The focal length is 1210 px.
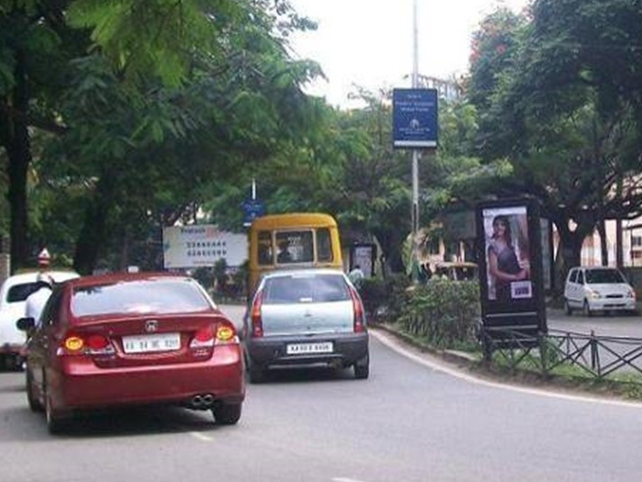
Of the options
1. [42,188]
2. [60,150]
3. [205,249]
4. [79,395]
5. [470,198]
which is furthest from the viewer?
[205,249]

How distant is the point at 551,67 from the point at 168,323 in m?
25.7

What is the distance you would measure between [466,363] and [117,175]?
8285 millimetres

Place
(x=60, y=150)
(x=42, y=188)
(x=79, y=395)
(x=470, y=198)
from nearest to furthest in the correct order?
(x=79, y=395) → (x=60, y=150) → (x=42, y=188) → (x=470, y=198)

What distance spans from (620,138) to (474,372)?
2790 centimetres

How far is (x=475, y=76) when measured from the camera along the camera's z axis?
139 ft

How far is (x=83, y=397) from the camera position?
35.1 feet

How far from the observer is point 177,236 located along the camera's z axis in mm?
50100

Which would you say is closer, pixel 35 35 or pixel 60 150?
pixel 35 35

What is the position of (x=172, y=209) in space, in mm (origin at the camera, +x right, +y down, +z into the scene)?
(-6226, -1349, 51110)

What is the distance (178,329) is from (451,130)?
2782cm

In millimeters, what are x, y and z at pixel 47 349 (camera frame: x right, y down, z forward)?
(-2525, 1000, 11377)

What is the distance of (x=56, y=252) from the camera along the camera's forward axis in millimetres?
57195

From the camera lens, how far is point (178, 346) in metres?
10.9

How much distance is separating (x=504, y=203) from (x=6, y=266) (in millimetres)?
21581

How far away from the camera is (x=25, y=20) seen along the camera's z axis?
16.7 m

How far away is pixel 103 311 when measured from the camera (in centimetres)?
1110

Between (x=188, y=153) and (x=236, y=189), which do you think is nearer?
(x=188, y=153)

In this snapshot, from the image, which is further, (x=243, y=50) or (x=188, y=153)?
(x=188, y=153)

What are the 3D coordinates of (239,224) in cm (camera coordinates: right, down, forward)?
(-303, -62, 4541)

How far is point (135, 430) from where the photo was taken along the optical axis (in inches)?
452

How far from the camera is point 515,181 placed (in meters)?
45.4

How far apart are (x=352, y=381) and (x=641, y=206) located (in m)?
36.2
